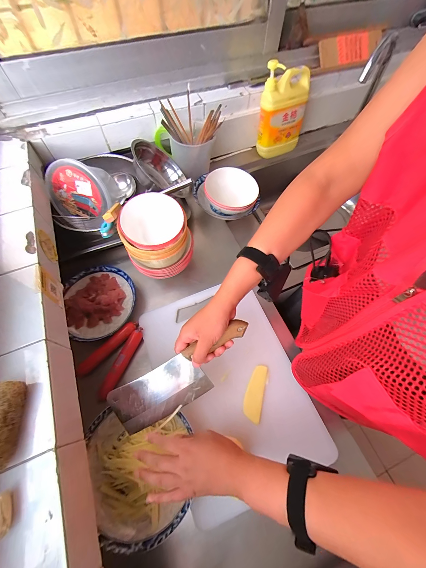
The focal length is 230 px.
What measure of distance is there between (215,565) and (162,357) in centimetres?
38.9

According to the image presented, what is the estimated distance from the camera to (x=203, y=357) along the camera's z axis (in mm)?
368

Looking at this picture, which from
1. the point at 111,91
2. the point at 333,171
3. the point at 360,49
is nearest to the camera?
the point at 333,171

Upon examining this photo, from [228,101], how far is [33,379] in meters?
0.91

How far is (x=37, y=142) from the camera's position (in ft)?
1.94

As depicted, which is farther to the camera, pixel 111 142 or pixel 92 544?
pixel 111 142

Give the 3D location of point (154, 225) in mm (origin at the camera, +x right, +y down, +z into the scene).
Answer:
(-133, -131, 519)

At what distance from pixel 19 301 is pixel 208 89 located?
2.616ft

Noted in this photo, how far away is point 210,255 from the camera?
69.4cm

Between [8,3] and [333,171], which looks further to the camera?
[8,3]

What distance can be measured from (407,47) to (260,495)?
1.47m

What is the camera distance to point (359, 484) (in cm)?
26.0

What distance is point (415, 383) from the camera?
236mm

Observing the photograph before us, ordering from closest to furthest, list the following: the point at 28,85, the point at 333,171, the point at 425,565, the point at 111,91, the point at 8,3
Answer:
the point at 425,565 < the point at 333,171 < the point at 8,3 < the point at 28,85 < the point at 111,91

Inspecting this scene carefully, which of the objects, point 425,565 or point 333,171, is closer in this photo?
point 425,565

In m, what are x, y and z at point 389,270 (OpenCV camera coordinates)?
(0.188, -0.014, 0.244)

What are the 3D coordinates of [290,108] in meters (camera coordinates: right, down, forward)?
(0.240, -0.544, 0.709)

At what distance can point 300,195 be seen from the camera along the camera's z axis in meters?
0.34

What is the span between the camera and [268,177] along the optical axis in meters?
0.88

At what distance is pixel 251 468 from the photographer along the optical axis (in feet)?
1.04

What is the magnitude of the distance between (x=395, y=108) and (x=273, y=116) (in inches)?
22.96

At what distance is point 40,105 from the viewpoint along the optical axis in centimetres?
58.2

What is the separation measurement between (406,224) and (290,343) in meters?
0.38
